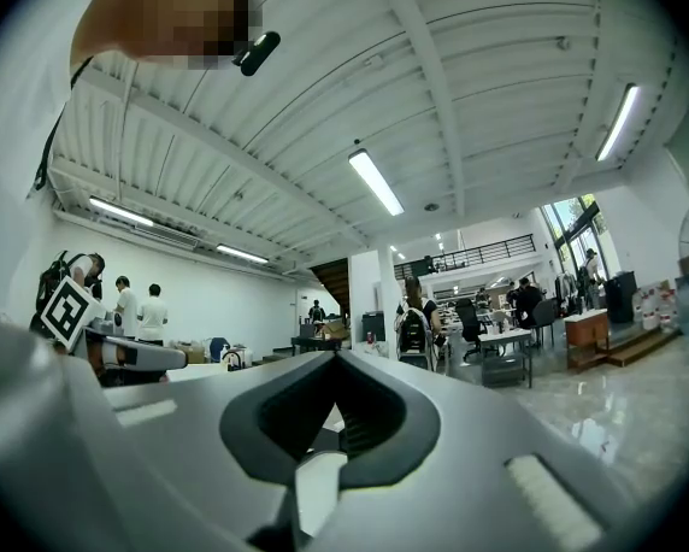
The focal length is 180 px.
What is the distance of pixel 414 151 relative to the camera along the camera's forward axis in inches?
68.00

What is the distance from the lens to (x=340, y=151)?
173.3 cm

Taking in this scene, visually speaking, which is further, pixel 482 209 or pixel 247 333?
pixel 247 333

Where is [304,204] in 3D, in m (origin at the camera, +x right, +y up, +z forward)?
(-0.549, 0.977, 2.338)

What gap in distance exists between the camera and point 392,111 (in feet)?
4.19

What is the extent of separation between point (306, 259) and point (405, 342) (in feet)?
11.20

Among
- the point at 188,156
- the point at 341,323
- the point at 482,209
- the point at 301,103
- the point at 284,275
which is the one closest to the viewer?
the point at 301,103

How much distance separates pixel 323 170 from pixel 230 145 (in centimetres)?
109.7

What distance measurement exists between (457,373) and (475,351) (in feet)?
2.10

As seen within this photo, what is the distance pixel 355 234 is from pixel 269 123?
2437mm

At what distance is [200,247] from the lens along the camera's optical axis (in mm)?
3786

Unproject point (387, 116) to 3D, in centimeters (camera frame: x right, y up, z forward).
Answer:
(41.3, 147.9, 133.0)

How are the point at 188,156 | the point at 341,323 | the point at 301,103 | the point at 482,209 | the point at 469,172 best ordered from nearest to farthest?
the point at 301,103 < the point at 188,156 < the point at 469,172 < the point at 482,209 < the point at 341,323

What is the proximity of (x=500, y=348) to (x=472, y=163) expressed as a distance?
3273 millimetres

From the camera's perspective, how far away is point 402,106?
4.008 ft

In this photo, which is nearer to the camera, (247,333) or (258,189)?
(258,189)

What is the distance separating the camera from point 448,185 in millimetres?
2261

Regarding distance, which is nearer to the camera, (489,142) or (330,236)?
(489,142)

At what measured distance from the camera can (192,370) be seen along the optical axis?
165.7cm

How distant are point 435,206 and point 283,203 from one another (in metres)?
2.18

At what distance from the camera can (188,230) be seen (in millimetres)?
3024

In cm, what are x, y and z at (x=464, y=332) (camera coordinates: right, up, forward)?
(224.3, -107.1, 303.6)

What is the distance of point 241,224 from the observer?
3065 millimetres
